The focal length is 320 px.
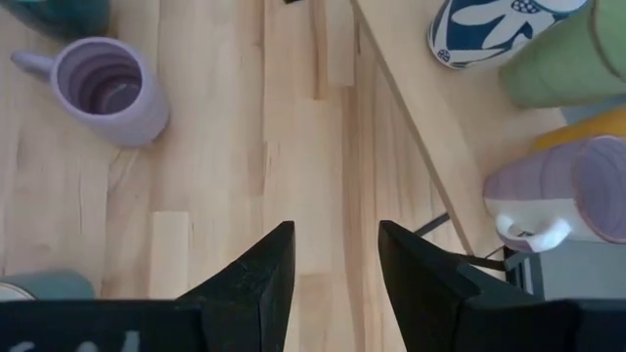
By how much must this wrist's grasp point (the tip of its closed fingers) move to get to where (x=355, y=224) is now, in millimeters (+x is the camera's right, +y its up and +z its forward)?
(52, -47, 341)

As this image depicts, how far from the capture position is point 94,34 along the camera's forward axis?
363mm

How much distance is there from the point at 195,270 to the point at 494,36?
0.400 meters

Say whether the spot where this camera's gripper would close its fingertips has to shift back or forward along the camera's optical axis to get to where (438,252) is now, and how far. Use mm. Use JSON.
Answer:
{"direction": "back", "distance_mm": 29}

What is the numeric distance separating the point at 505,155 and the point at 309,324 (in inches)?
12.37

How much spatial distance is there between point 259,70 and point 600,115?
0.386 metres

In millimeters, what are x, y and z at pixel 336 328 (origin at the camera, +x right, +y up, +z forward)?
(35, -201, 423)

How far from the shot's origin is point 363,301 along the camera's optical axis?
43.8 centimetres

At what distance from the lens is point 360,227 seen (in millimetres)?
451

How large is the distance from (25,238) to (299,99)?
0.362 m

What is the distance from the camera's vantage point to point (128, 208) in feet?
1.229

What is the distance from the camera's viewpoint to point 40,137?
14.17 inches

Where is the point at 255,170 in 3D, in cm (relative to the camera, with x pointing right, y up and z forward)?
(-7.3, 1.0, 42.1)

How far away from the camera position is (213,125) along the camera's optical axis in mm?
414

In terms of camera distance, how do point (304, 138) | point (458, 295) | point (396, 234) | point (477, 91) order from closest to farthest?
1. point (458, 295)
2. point (396, 234)
3. point (477, 91)
4. point (304, 138)

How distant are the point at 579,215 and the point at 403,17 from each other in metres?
0.248

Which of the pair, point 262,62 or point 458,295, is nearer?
point 458,295

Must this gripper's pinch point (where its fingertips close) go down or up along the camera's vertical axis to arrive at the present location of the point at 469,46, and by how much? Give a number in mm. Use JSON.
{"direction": "up", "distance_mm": 143}

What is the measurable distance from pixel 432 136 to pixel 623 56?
0.521 feet

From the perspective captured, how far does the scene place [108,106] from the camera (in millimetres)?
372

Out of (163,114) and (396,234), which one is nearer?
(396,234)

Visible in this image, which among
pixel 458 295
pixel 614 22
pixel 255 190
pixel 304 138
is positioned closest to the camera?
pixel 458 295

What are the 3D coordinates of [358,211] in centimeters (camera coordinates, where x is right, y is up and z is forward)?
(6.8, -4.7, 45.3)

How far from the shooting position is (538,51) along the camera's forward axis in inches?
12.14

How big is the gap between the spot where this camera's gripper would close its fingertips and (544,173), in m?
0.235

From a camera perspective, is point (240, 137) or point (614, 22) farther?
point (240, 137)

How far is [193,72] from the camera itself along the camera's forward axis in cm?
41.5
